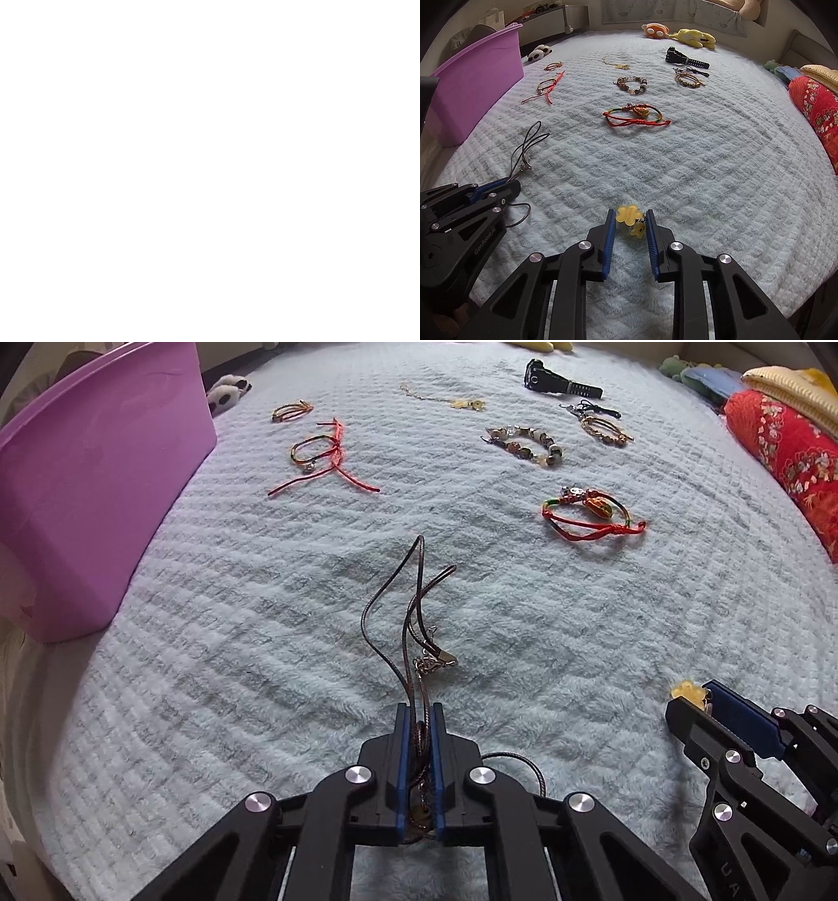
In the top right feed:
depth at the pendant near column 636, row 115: 7.8 inches
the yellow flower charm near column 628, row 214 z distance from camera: 4.7 inches
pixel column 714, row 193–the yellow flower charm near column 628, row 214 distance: 3.5 inches
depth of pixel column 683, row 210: 5.2 inches
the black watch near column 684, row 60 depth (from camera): 13.1 inches
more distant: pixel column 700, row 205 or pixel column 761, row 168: pixel column 761, row 168
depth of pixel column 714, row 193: 5.5 inches
